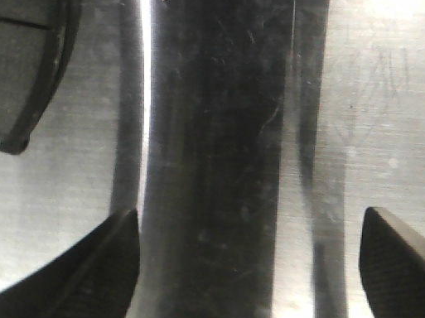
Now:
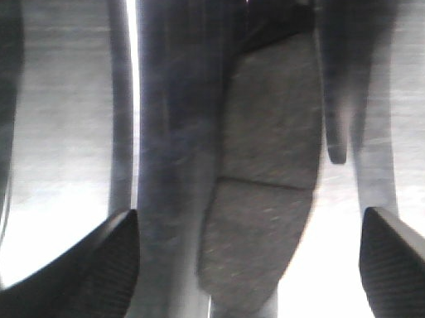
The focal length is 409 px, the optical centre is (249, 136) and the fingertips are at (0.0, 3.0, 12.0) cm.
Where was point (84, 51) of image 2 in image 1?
out of view
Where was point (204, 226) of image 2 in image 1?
out of view
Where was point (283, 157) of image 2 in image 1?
out of view
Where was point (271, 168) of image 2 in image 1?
[14, 6]
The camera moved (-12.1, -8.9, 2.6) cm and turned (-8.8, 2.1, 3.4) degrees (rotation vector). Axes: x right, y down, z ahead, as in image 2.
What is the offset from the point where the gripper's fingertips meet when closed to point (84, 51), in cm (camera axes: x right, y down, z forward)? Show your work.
Match in image 1: out of view, so can't triangulate
Depth ~ 14.3 cm
Right of the camera = (x - centre x) * depth / focal length = (84 - 249) * 14.3 / 409 = -5.8 cm
Down from the camera = (y - centre y) * depth / focal length = (51 - 136) * 14.3 / 409 = -3.0 cm
From the fingertips = (right, down, depth) - fingertips = (-5.8, -3.0, 14.3) - (0.0, 3.0, 12.0) = (-5.8, -6.0, 2.3) cm
Between the fingers? no
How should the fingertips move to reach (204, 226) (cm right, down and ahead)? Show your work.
Match in image 1: out of view, so can't triangulate
Depth ~ 15.5 cm
Right of the camera = (x - centre x) * depth / focal length = (204 - 249) * 15.5 / 409 = -1.7 cm
Down from the camera = (y - centre y) * depth / focal length = (226 - 136) * 15.5 / 409 = 3.4 cm
From the fingertips = (right, down, depth) - fingertips = (-1.7, 3.4, 15.5) - (0.0, 3.0, 12.0) = (-1.7, 0.4, 3.5) cm
Between the fingers? no
